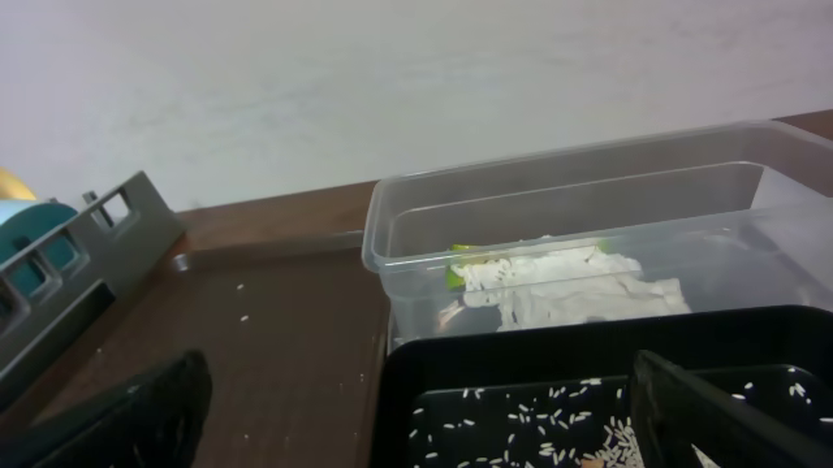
Query: How far past the fingertips, in the pointing direction, is the black tray at (764, 345)? Roughly is fine. Tell me briefly.
Result: That'd be 14 cm.
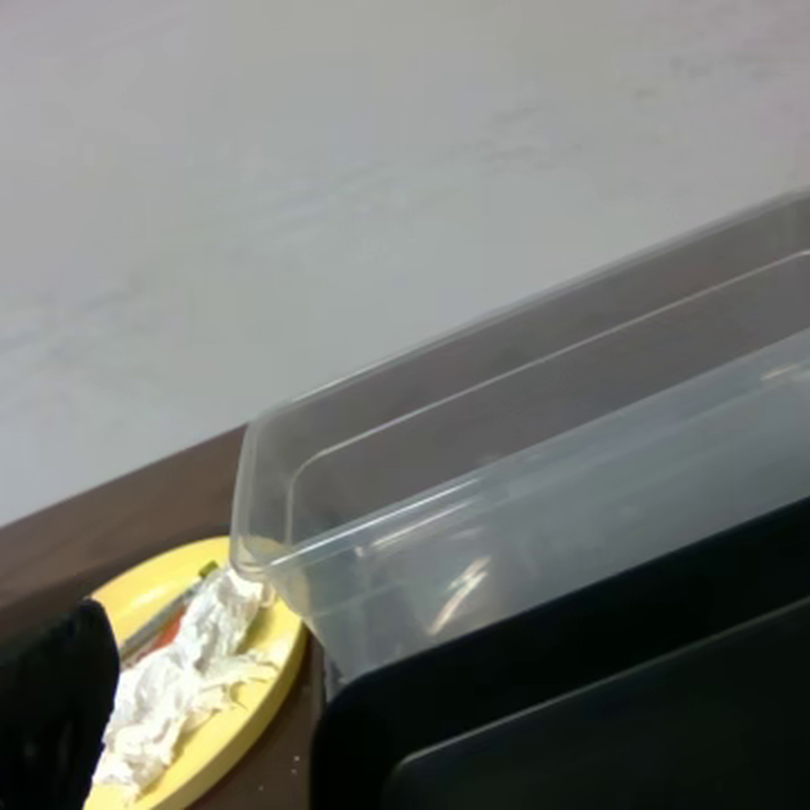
Query: How far past the fingertips, in the pointing direction, is the plate at (149, 586)? Roughly is fine. Tell me briefly.
Result: That'd be 28 cm.
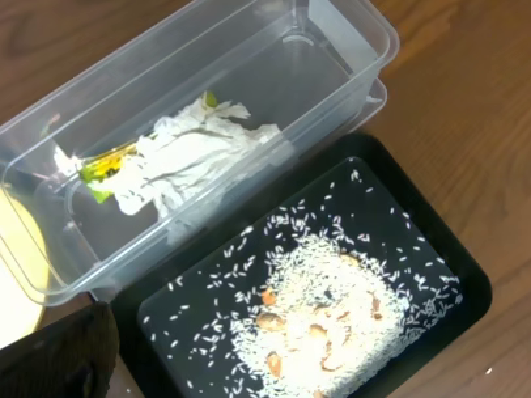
Query: How far past the fingertips, in the pointing direction, is the black tray at (395, 210)? Roughly is fine. Tell me briefly.
Result: That'd be 28 cm.
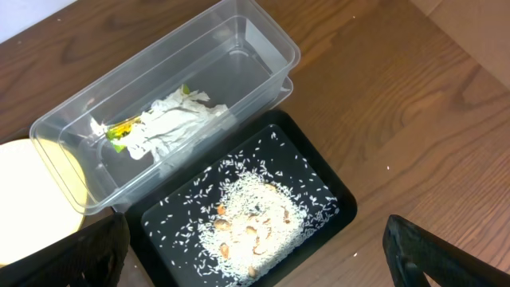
Query: How far past the fingertips, in the pointing direction, is the black tray at (275, 119)? Roughly is fine. Tell me briefly.
Result: That'd be 31 cm.
